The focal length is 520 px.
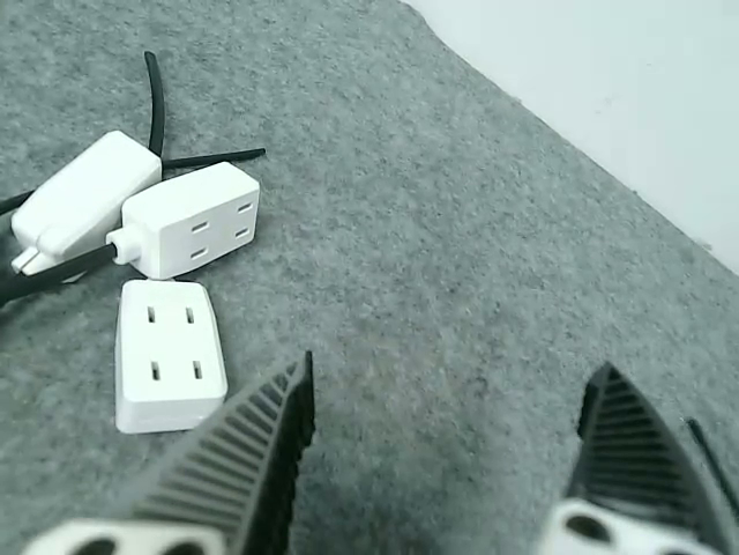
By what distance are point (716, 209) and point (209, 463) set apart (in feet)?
1.49

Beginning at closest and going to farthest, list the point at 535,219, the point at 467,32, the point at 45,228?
the point at 45,228
the point at 535,219
the point at 467,32

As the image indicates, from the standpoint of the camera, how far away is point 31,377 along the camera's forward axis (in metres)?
0.16

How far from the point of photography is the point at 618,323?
32.0 cm

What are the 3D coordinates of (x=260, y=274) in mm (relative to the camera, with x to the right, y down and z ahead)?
(-44, -2, 214)

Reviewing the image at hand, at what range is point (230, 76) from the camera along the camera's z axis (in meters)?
0.27

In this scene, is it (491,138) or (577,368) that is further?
(491,138)

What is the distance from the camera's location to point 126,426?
0.502 ft

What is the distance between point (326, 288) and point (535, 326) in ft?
0.41

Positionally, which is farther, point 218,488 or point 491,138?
point 491,138

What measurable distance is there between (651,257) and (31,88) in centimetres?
39.2

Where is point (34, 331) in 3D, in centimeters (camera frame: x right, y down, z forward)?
(-10.5, 1.6, 16.4)

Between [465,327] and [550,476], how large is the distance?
0.249 feet

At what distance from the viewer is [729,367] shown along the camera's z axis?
1.172 feet

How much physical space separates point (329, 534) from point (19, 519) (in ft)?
0.30

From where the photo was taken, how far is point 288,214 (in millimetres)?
238

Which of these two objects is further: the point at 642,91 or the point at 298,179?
the point at 642,91

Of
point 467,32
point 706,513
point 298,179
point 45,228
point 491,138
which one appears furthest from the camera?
point 467,32

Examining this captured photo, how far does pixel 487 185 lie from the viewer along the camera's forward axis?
32.9 centimetres

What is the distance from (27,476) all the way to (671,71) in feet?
1.40

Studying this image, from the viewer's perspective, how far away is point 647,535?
7.0cm

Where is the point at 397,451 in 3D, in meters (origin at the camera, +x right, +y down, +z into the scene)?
(0.012, 0.067, 0.203)

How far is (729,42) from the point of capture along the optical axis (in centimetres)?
33.8
